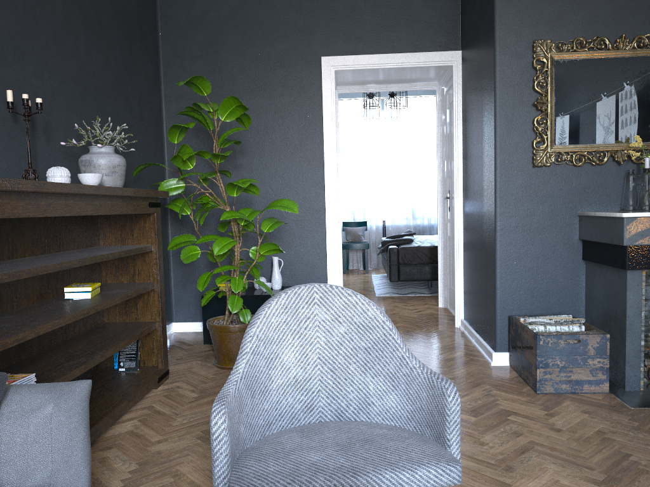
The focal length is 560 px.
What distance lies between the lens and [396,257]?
648 cm

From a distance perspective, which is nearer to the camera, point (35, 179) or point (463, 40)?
point (35, 179)

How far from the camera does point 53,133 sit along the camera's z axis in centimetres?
304

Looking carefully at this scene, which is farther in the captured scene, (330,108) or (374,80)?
(374,80)

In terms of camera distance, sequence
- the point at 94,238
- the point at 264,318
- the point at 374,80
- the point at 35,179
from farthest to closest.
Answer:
the point at 374,80, the point at 94,238, the point at 35,179, the point at 264,318

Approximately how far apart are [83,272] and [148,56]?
81.9 inches

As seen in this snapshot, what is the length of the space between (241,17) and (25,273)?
3305 mm

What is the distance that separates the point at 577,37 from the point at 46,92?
10.1ft

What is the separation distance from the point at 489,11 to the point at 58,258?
295cm

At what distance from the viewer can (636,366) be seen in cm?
304

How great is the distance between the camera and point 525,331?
3.22 m

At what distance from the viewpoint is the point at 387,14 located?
4596 millimetres

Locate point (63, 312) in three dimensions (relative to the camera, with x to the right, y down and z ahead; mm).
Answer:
(-1145, 265, 2468)

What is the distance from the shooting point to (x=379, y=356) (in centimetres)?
166

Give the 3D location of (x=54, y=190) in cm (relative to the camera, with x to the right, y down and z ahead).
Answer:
(-104, -24, 216)

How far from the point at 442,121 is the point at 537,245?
2.33 metres

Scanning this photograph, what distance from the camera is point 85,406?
1.49 metres

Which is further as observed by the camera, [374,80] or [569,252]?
[374,80]

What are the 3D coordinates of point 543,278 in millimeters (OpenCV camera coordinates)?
(1386, 163, 3577)

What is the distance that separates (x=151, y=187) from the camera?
447 centimetres

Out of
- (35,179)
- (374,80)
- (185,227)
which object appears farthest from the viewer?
(374,80)

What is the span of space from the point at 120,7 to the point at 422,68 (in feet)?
8.16

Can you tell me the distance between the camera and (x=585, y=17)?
3.43 metres
